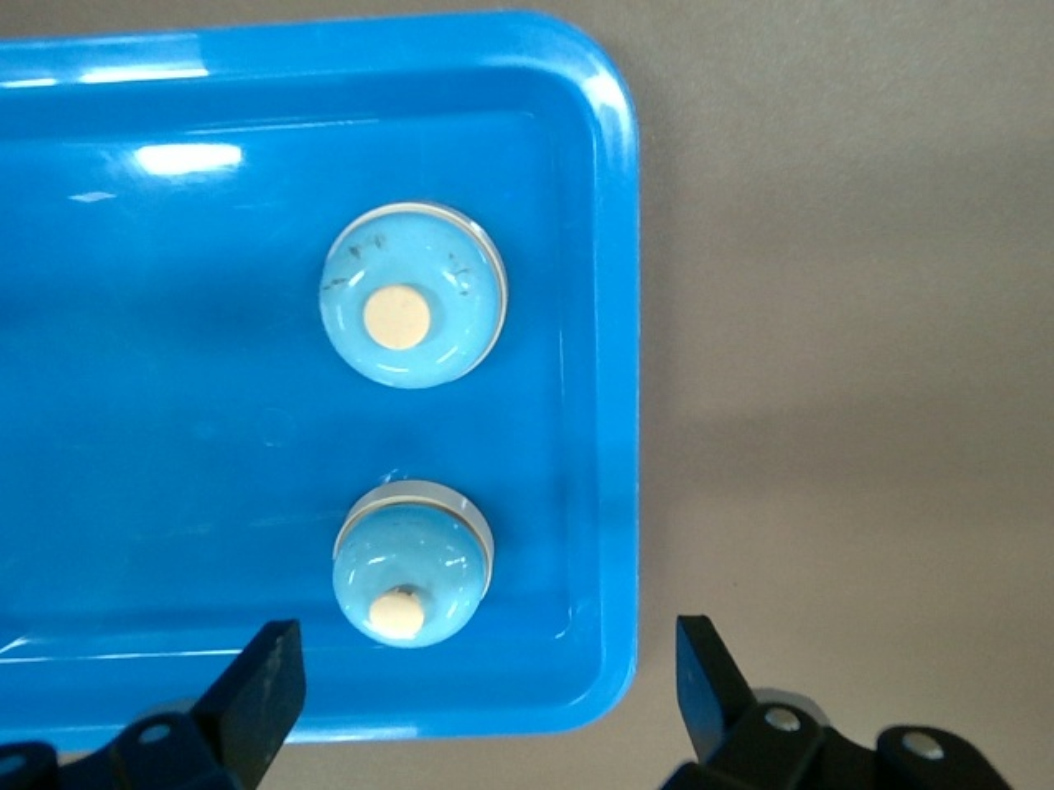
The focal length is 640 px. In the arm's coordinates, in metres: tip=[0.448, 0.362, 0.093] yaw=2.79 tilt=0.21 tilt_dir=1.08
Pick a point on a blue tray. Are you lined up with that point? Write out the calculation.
Blue tray: pixel (191, 440)
Going straight down, the gripper lands at: (508, 471)
Error right in the image ≈ -0.124 m
Error up in the image ≈ 0.014 m
Image right, in the arm's axes = (cos(yaw), sin(yaw)) = (cos(2.79), sin(2.79)) = (-0.939, 0.344)
Image up, in the arm's axes = (-sin(yaw), cos(yaw)) = (-0.344, -0.939)
Move = error right × image right + error up × image up = -0.124 × (-0.939, 0.344) + 0.014 × (-0.344, -0.939) = (0.112, -0.056) m
New position = tip + move = (0.448, 0.362) + (0.112, -0.056) = (0.560, 0.306) m
Distance to move = √(0.112² + (-0.056)²) = 0.125 m
Lined up (within 0.02 m)? 0.125 ≥ 0.02, so no
